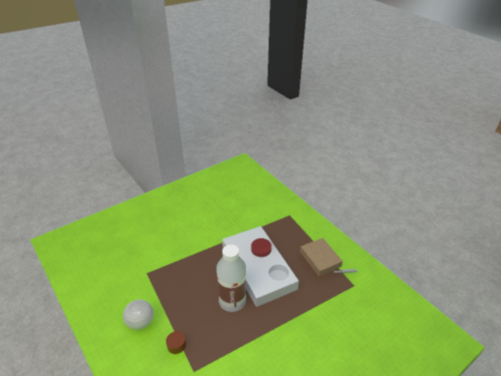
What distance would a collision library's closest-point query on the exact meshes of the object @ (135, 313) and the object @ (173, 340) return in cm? 4.7 centimeters.
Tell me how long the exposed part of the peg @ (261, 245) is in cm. 1.2 centimeters.
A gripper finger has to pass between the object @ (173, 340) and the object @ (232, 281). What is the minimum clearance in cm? 9.8 centimeters.
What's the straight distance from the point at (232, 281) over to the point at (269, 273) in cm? 14.6 centimeters.
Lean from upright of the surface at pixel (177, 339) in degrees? 90 deg.
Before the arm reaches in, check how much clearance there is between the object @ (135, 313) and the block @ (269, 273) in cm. 19.4 centimeters.
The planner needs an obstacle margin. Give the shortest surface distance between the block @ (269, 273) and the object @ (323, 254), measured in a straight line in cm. 5.9 centimeters.
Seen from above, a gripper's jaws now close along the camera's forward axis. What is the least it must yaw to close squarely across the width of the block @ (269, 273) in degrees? 65 deg.
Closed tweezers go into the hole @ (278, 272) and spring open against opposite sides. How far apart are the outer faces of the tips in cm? 4.4 centimeters.
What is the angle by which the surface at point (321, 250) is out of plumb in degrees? 90 deg.
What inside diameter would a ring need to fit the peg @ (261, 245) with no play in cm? 4.8 centimeters.
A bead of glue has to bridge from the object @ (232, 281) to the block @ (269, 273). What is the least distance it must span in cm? 0.9 centimeters.
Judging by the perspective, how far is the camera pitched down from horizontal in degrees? 40 deg.
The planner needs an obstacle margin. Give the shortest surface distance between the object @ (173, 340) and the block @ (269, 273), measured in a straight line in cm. 15.6 centimeters.
